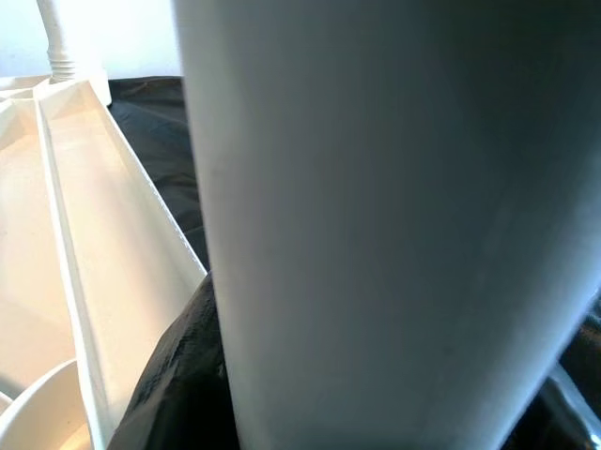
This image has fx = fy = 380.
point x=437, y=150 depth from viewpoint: 43 mm
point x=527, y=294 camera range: 52 mm
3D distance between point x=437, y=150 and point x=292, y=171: 17 mm
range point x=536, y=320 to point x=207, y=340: 51 mm
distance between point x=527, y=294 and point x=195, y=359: 50 mm
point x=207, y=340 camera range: 62 mm
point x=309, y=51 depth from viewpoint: 42 mm
